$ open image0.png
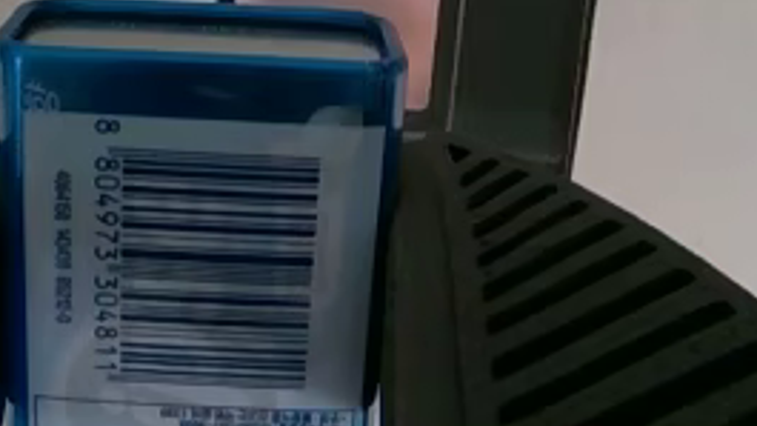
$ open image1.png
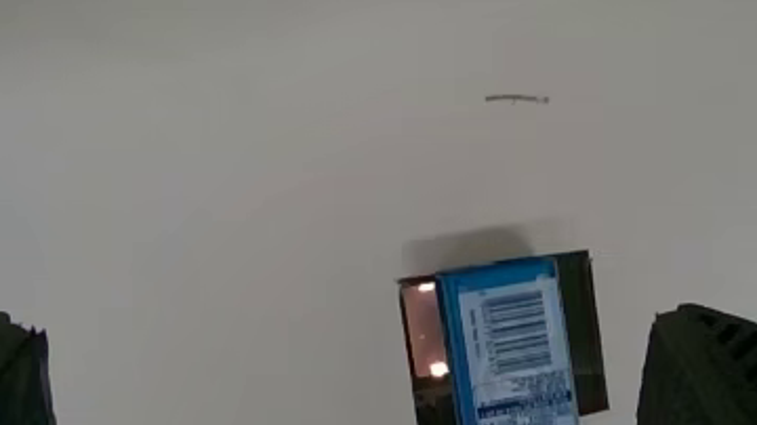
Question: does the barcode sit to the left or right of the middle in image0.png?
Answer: left

